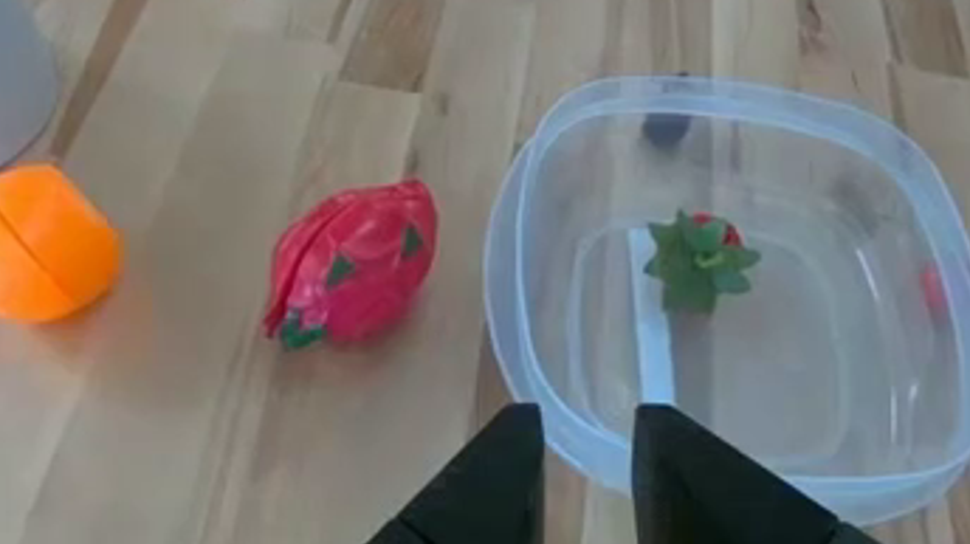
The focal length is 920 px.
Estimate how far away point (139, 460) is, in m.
0.302
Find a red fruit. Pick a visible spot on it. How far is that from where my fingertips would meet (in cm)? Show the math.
Where the fingertips would meet: at (605, 456), depth ≈ 11.0 cm
Red fruit: at (353, 255), depth ≈ 30.1 cm
Forward = object depth - fingertip depth = 30.1 - 11.0 = 19.1 cm
Right of the fingertips ≈ -6.5 cm
Down from the fingertips ≈ -3.3 cm
Straight-line distance = sqrt(forward^2 + right^2 + down^2) = sqrt(19.1^2 + (-6.5)^2 + (-3.3)^2) = 20.4 cm
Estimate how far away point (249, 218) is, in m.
0.356
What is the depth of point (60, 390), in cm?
31.1
